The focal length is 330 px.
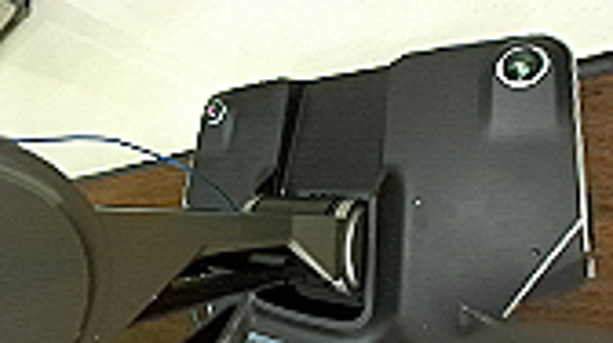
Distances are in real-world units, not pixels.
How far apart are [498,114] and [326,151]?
0.859 ft

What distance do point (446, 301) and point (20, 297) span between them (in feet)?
1.31

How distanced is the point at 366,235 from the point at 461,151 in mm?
166

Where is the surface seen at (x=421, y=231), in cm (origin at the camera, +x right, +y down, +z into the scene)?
(14.9, 7.8, 42.6)

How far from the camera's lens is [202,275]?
0.28 m

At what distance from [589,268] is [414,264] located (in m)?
0.18

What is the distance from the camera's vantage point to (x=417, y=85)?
478 millimetres

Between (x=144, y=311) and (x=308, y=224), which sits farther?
(x=308, y=224)

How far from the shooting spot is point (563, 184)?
0.37 m

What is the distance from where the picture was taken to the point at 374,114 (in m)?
0.54

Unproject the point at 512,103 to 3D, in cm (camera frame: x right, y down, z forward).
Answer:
(26.0, -8.5, 41.6)

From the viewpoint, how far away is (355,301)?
0.46 meters

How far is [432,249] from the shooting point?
0.41 metres

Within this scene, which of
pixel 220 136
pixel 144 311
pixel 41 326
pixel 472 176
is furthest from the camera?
pixel 220 136

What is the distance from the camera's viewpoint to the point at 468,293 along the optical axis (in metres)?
0.39

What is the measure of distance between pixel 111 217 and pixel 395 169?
0.37 m

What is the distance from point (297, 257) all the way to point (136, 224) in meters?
0.21

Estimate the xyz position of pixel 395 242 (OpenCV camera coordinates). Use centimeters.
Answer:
(11.8, 9.4, 43.3)

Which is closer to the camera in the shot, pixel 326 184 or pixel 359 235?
pixel 359 235

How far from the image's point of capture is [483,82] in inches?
17.19

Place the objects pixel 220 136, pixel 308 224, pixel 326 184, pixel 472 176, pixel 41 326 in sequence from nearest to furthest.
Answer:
pixel 41 326 < pixel 308 224 < pixel 472 176 < pixel 326 184 < pixel 220 136

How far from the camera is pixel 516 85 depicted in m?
0.41
